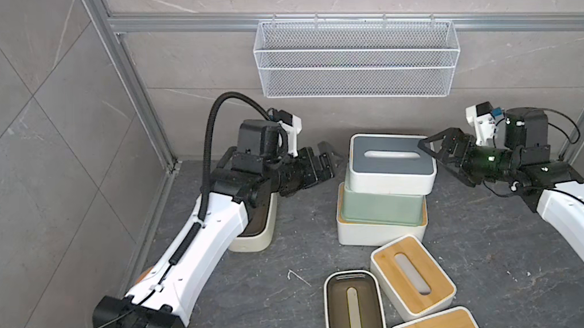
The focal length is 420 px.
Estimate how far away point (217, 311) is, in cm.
94.4
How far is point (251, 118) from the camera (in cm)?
70.3
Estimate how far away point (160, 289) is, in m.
0.463
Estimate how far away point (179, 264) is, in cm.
48.8
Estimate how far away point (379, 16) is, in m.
0.924
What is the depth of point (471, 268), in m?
1.005
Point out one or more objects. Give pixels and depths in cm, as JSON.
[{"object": "green square tissue box", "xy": [376, 208], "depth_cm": 104.9}, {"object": "bamboo-lid tissue box", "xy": [403, 270], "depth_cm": 97.5}, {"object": "large white bamboo-lid tissue box", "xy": [359, 234], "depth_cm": 99.5}, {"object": "white wire mesh basket", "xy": [310, 65], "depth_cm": 102.4}]
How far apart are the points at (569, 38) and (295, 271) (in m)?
0.853
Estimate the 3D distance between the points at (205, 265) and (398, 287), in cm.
50.6
